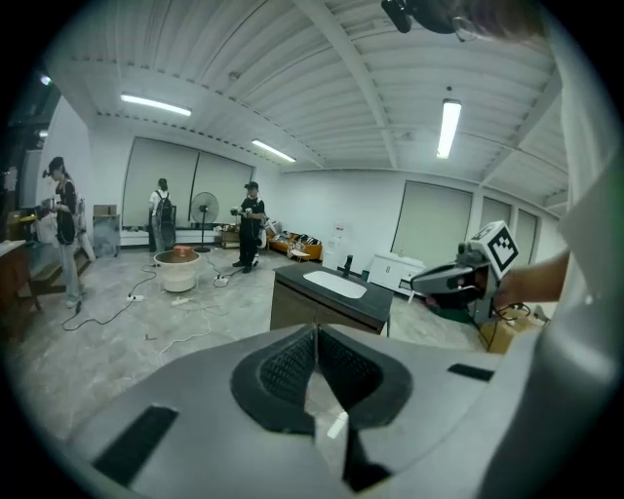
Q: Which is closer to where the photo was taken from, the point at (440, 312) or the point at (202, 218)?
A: point at (440, 312)
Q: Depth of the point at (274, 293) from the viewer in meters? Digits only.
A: 1.07
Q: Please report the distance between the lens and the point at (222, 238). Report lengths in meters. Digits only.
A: 3.73
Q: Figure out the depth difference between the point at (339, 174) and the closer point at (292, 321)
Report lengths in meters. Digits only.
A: 2.75
